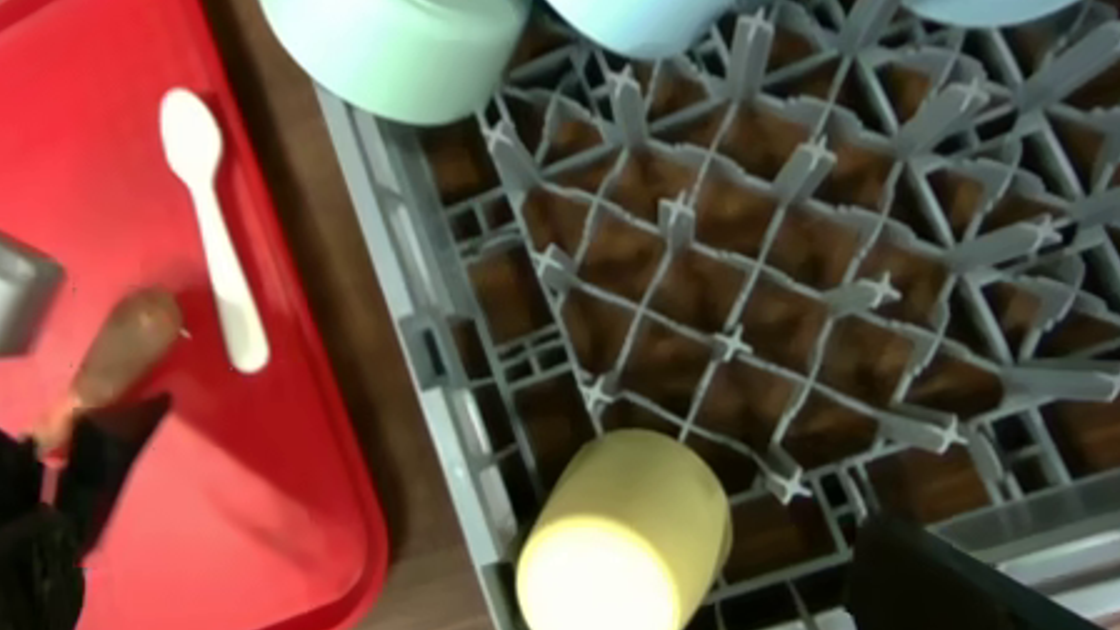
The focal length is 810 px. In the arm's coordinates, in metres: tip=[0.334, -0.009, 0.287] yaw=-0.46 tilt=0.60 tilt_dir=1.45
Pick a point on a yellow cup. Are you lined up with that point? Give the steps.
Yellow cup: at (611, 543)
Where the gripper would land, going straight down: (606, 411)
Gap right in the picture ≈ 0.006 m
Gap up in the picture ≈ -0.039 m
Picture right, in the arm's axes = (cos(yaw), sin(yaw)) = (cos(-0.46), sin(-0.46)) = (0.896, -0.444)
Picture up, in the arm's axes = (-sin(yaw), cos(yaw)) = (0.444, 0.896)
Move = gap right · picture right + gap up · picture up = 0.006 · (0.896, -0.444) + (-0.039) · (0.444, 0.896) = (-0.012, -0.038) m
New position = tip + move = (0.334, -0.009) + (-0.012, -0.038) = (0.322, -0.047) m
Length of the move = √((-0.012)² + (-0.038)²) = 0.040 m
Lined up (within 0.02 m)? 0.040 ≥ 0.02, so no
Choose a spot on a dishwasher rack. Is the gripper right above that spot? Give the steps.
Dishwasher rack: at (723, 233)
Where the gripper would land, going straight down: (606, 411)
Gap right in the picture ≈ 0.055 m
Gap up in the picture ≈ 0.081 m
Picture right, in the arm's axes = (cos(yaw), sin(yaw)) = (cos(-0.46), sin(-0.46)) = (0.896, -0.444)
Picture up, in the arm's axes = (-sin(yaw), cos(yaw)) = (0.444, 0.896)
Move = gap right · picture right + gap up · picture up = 0.055 · (0.896, -0.444) + 0.081 · (0.444, 0.896) = (0.085, 0.048) m
New position = tip + move = (0.334, -0.009) + (0.085, 0.048) = (0.419, 0.039) m
Length of the move = √(0.085² + 0.048²) = 0.098 m
Lined up (within 0.02 m)? 0.098 ≥ 0.02, so no
